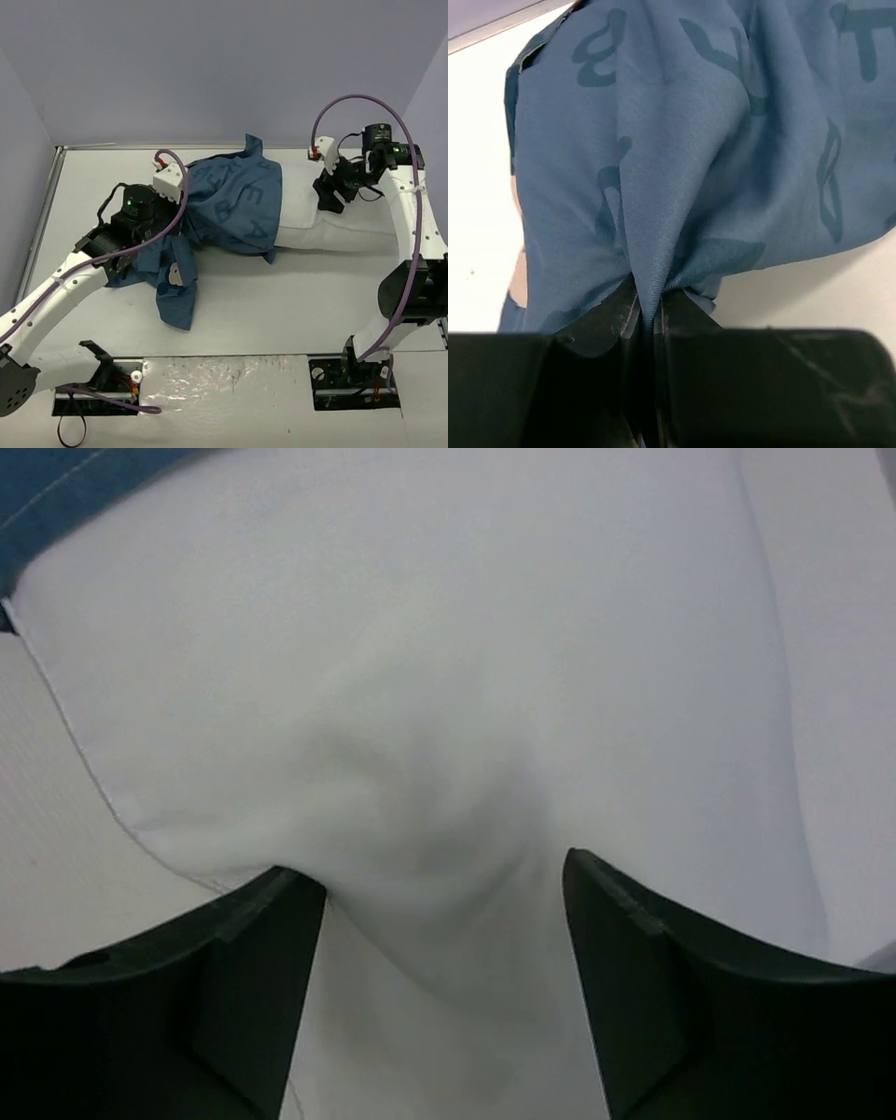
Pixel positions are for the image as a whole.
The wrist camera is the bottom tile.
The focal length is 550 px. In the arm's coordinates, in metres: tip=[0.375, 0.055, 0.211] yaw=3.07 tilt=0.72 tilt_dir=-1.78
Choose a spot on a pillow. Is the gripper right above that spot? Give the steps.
Pillow: pixel (421, 659)
Going straight down, the gripper lands at: (436, 855)
Offset right in the picture ~ -0.003 m
Offset up in the picture ~ 0.055 m
Picture right, in the arm's axes = (cos(yaw), sin(yaw)) = (cos(3.07), sin(3.07)) = (-0.997, 0.072)
Picture up, in the arm's axes = (-sin(yaw), cos(yaw)) = (-0.072, -0.997)
Move = offset right * picture right + offset up * picture up = -0.003 * (-0.997, 0.072) + 0.055 * (-0.072, -0.997) = (-0.001, -0.055) m
Goal = tip + move = (0.375, 0.055) + (-0.001, -0.055) = (0.374, 0.000) m
Length of the move = sqrt((-0.001)**2 + (-0.055)**2) = 0.055 m
Lined up (within 0.02 m)? 0.055 >= 0.02, so no
